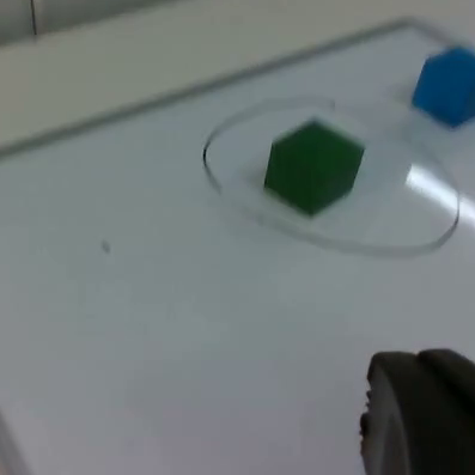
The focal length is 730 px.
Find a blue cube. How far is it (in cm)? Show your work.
Position in the image: (456, 85)
Endpoints: (438, 123), (474, 51)
Apparent span = √((474 − 438)² + (123 − 51)²) = 80 px
True span ≈ 6.8 cm
Distance = focal length × true span ÷ apparent span = 730 × 6.8 ÷ 80 = 62.0 cm
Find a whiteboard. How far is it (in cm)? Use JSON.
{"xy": [136, 333], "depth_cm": 48.3}
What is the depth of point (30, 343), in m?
0.476
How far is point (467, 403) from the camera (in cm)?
9.8
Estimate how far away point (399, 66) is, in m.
0.732
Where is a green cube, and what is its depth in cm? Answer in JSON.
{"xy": [315, 168], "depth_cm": 53.7}
